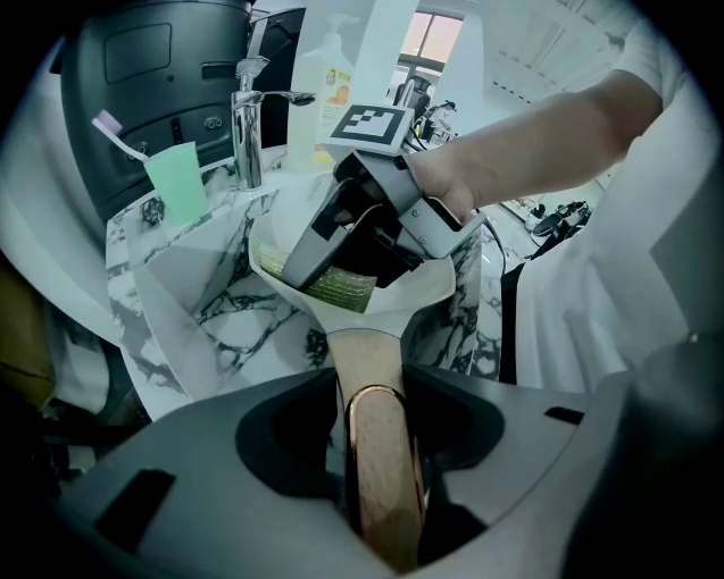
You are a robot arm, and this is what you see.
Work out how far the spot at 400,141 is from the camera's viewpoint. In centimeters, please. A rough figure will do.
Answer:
10 centimeters
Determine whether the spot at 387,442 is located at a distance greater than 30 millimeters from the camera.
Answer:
yep
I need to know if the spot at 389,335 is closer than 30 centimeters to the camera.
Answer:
yep
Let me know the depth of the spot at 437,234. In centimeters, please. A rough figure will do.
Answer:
13 centimeters
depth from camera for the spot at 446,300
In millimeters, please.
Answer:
229 millimeters
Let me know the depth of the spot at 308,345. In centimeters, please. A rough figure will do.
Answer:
25 centimeters
